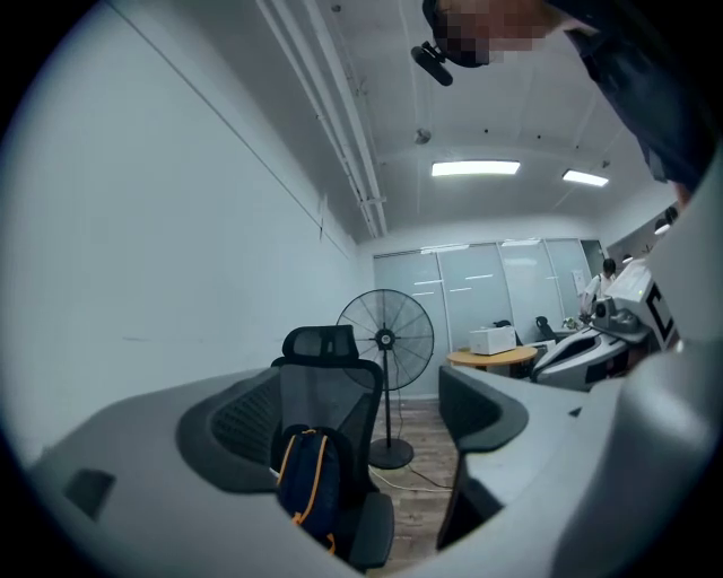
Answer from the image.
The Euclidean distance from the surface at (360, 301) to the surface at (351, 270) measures 1.23m.
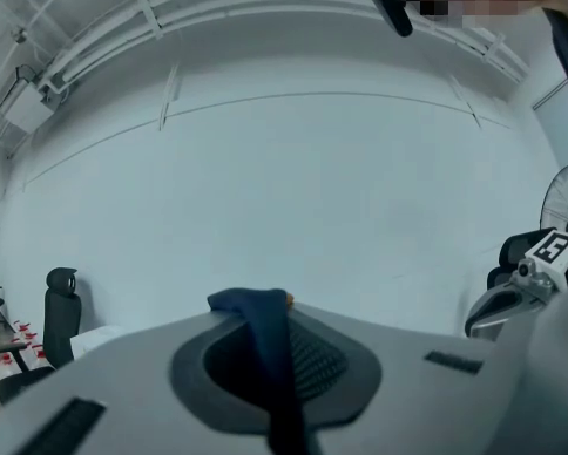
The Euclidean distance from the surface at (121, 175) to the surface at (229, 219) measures 0.82m.
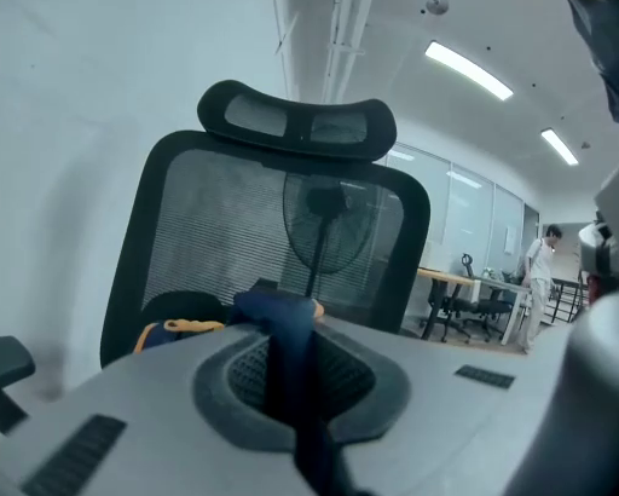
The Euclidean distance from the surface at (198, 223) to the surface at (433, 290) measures 2.33m.
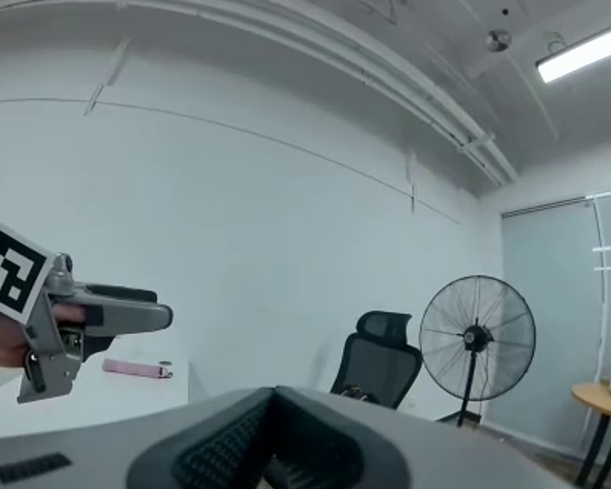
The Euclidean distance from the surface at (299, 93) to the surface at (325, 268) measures 1.31m.
